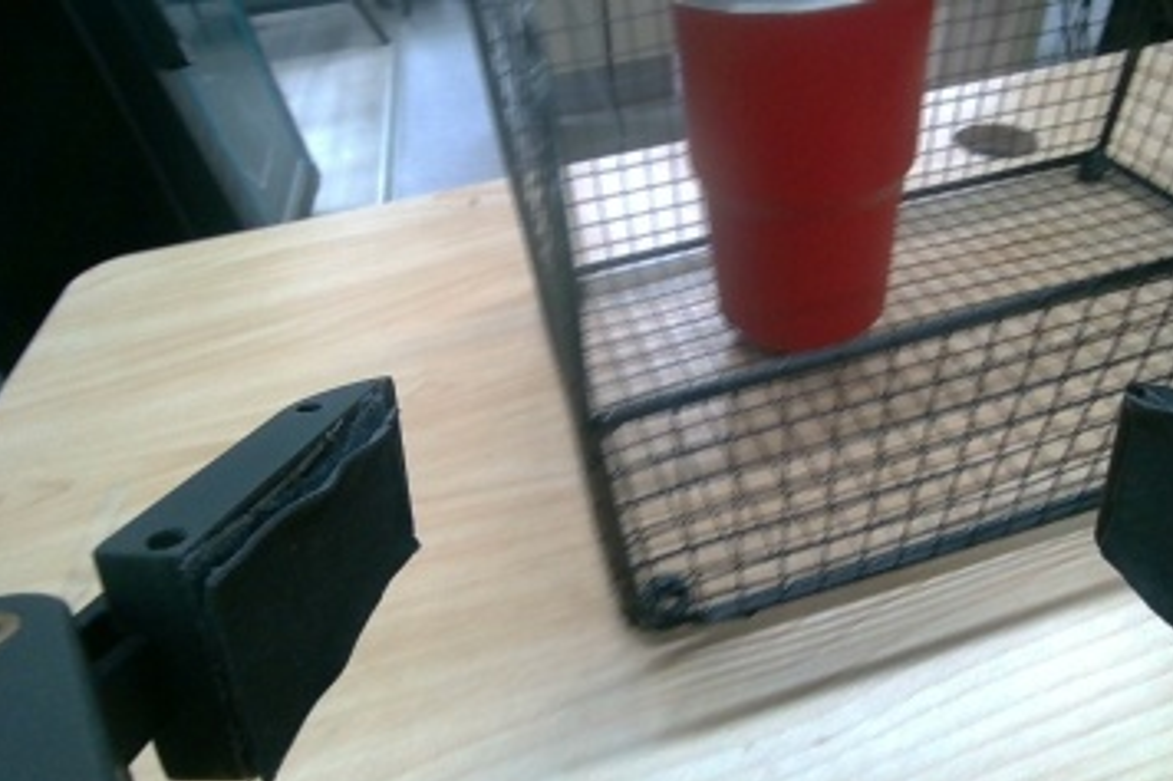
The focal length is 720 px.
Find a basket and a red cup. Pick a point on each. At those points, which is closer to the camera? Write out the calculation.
Basket: at (1138, 242), depth ≈ 34.5 cm
Red cup: at (802, 77), depth ≈ 20.6 cm
Compare the depths: 20.6 < 34.5
Closer to the camera: red cup
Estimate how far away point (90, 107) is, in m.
0.99
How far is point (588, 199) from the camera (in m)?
0.42
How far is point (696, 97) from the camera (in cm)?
23.0
